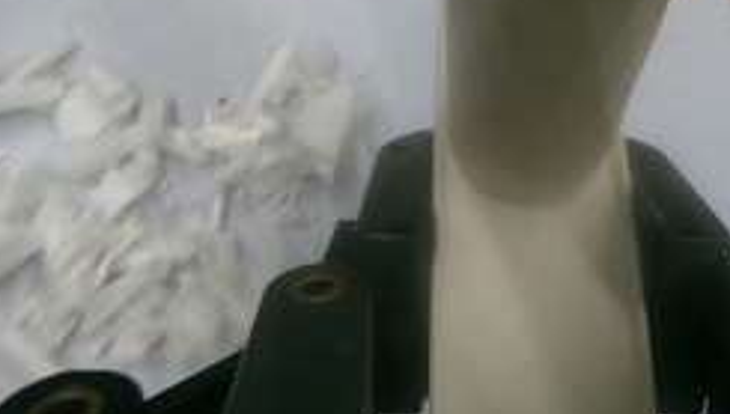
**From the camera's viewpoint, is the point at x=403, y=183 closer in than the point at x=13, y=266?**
Yes

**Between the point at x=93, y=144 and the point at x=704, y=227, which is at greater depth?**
The point at x=93, y=144

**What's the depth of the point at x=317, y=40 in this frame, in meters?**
0.239 m

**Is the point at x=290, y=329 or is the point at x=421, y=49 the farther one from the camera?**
The point at x=421, y=49

